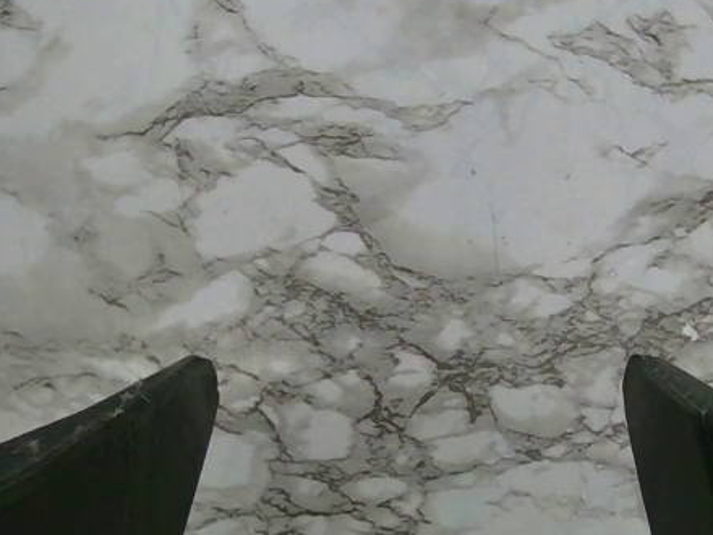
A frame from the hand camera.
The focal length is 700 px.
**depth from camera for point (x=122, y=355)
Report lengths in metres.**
0.298m

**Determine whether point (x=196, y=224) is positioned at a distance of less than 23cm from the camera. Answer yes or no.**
no

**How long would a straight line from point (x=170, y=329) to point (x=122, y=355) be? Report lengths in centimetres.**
2.1cm

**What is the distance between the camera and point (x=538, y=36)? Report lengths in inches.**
12.7in

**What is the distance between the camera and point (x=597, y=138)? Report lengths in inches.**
12.5in

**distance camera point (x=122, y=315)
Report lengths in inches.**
11.8in

